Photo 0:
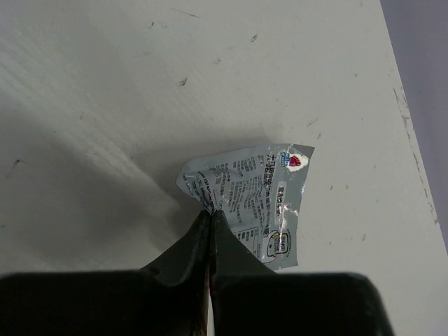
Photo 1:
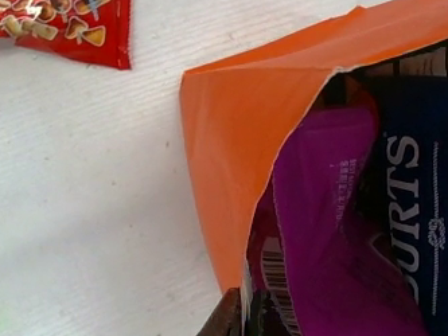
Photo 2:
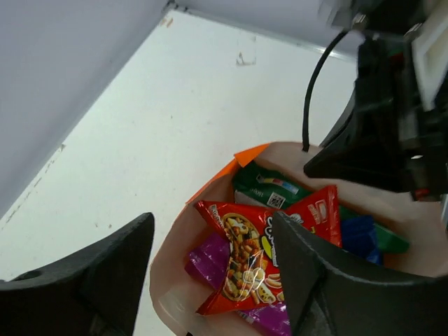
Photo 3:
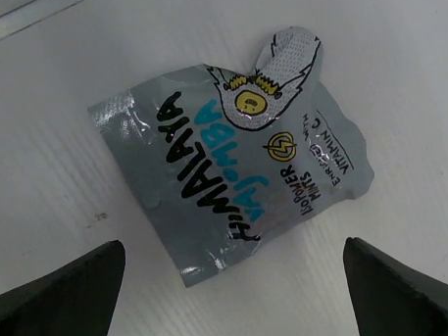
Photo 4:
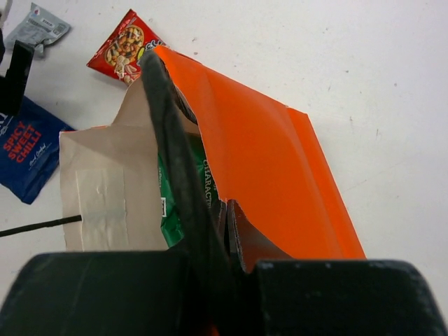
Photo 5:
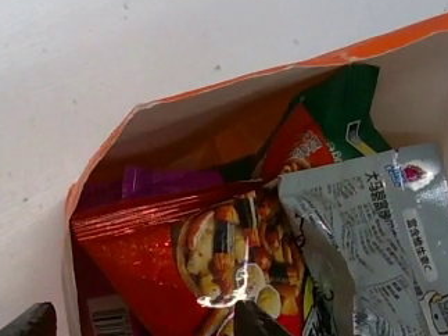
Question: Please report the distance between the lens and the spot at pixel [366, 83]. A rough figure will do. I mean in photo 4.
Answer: approximately 427 mm

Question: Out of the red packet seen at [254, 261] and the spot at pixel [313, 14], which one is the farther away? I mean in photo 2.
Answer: the spot at pixel [313, 14]

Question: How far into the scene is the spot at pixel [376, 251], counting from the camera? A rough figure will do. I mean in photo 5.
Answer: approximately 198 mm

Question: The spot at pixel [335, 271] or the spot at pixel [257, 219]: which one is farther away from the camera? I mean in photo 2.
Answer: the spot at pixel [257, 219]

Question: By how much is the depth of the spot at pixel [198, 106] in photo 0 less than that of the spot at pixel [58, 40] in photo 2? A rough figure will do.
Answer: 352 mm

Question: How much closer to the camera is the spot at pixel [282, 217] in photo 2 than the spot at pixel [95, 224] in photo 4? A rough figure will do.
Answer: 74 mm

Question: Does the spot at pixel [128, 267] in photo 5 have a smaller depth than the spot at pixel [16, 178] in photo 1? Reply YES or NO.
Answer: YES

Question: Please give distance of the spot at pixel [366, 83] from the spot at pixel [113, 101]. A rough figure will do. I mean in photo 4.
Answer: approximately 408 mm

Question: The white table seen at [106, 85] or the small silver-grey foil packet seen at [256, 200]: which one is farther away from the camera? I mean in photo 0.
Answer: the small silver-grey foil packet

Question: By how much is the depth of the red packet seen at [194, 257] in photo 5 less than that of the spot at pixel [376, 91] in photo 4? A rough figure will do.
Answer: 254 mm

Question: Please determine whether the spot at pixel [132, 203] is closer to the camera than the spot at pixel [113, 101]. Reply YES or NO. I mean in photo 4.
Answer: YES

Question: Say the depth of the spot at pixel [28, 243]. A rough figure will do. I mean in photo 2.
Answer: approximately 495 mm

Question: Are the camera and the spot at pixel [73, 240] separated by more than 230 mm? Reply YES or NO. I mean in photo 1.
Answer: YES

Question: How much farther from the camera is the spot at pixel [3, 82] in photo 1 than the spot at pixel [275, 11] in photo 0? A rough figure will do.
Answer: 160 mm

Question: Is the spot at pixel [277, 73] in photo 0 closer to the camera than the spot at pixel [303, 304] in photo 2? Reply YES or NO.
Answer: NO

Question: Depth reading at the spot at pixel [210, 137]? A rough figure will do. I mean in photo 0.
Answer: approximately 172 mm

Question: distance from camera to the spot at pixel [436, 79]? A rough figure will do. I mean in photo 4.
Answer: approximately 420 mm

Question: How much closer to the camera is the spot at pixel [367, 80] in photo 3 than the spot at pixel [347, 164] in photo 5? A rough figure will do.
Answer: 27 mm

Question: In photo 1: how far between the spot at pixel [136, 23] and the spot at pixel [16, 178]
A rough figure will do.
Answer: approximately 127 mm

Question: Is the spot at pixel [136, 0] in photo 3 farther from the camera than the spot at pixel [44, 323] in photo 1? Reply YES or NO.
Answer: NO

